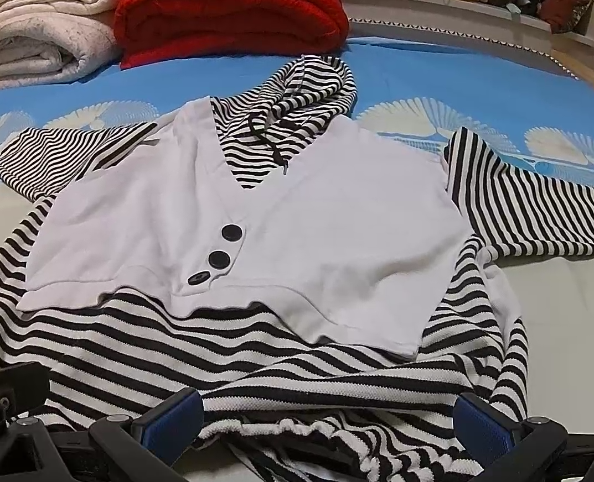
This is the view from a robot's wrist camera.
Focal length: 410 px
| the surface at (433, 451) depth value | 219 mm. |
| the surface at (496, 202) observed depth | 463 mm. |
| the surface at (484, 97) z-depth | 790 mm. |
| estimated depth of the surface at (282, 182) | 497 mm. |
